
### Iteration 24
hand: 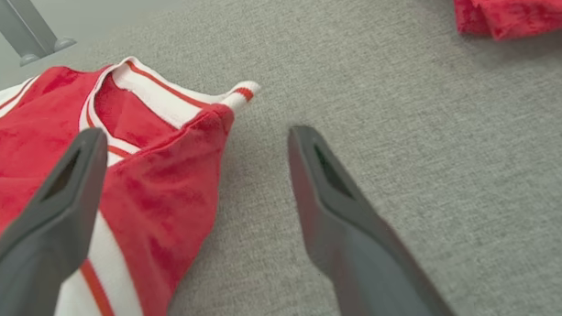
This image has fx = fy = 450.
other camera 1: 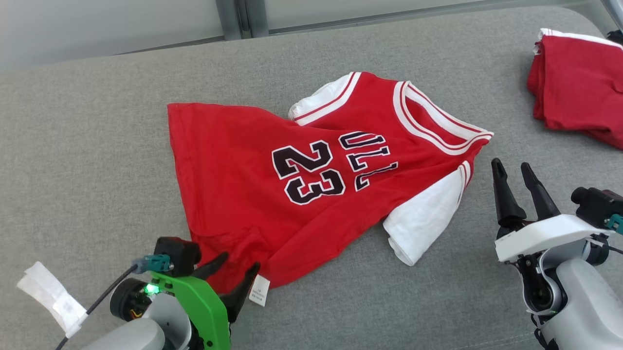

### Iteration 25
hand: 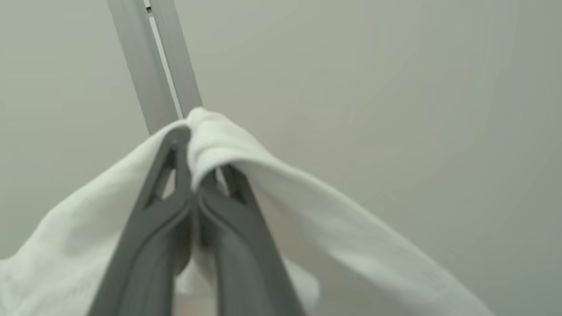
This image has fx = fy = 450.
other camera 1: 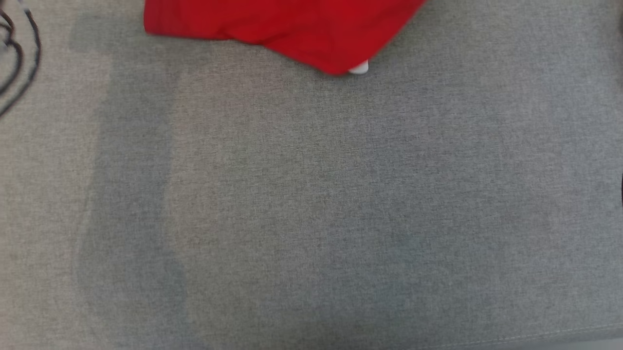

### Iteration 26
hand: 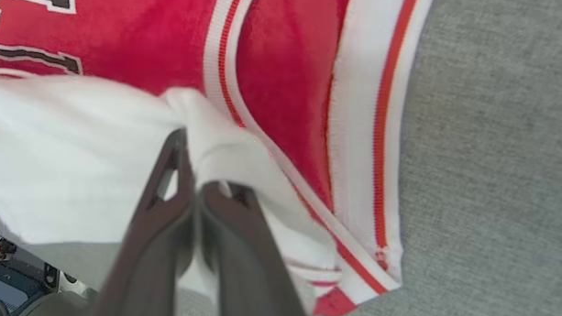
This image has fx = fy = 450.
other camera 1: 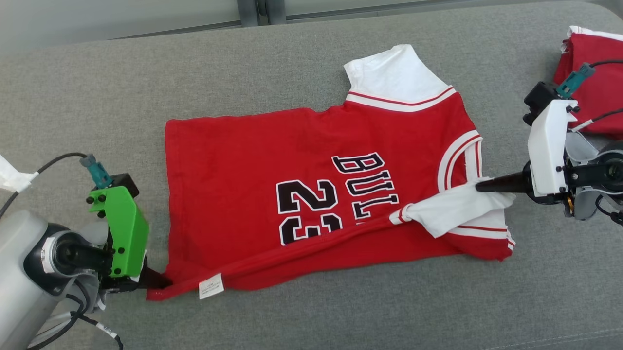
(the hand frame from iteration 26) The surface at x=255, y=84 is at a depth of 16.2 cm.
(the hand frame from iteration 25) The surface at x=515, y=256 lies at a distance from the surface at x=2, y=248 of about 68.4 cm.
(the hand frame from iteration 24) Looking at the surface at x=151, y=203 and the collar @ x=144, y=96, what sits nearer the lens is the surface at x=151, y=203.
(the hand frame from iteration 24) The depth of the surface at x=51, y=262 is 7.5 cm.
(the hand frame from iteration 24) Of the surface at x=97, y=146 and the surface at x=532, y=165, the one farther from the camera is the surface at x=532, y=165.
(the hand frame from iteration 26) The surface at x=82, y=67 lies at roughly 17.6 cm from the camera.
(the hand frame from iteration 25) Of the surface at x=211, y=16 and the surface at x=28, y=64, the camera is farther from the surface at x=28, y=64.
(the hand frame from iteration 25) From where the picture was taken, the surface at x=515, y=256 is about 49.2 cm away.
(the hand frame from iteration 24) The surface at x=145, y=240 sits 14.8 cm from the camera.
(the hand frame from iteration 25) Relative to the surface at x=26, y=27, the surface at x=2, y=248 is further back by 14.6 cm.
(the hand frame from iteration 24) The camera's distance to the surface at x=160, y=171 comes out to 16.0 cm.
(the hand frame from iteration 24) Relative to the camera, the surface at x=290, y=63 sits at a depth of 25.2 cm.
